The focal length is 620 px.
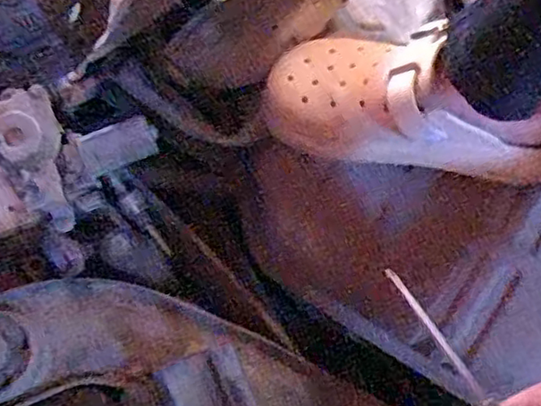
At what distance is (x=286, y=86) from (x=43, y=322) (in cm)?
30.9

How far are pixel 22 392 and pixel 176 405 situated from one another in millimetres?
148

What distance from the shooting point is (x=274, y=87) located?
515 mm

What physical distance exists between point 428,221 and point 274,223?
15.2 cm

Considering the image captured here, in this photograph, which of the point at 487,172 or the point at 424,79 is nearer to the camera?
the point at 424,79

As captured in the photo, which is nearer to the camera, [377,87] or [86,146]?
[377,87]

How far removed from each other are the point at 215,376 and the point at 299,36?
1.041ft

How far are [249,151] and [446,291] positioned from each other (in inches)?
8.59

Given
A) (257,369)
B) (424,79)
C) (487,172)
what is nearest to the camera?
(424,79)

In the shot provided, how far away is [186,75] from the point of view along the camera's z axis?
612 millimetres

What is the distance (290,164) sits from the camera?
56.8 centimetres

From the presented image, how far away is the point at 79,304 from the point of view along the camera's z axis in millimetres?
588

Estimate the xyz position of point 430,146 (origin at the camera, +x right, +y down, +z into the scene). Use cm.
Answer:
(12.5, -4.4, 47.7)

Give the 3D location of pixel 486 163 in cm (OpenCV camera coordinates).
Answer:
(16.9, -3.1, 48.0)

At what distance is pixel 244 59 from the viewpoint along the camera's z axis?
0.60m

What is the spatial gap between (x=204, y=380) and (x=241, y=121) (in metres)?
0.23

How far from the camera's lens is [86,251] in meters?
0.59

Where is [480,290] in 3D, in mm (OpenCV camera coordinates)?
(171, 71, 496)

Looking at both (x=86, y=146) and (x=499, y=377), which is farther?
(x=86, y=146)

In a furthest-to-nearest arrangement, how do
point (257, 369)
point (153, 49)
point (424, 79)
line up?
1. point (153, 49)
2. point (257, 369)
3. point (424, 79)

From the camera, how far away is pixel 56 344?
22.23 inches

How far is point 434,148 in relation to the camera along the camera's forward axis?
1.572 feet

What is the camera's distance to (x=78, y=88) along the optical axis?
61.6cm
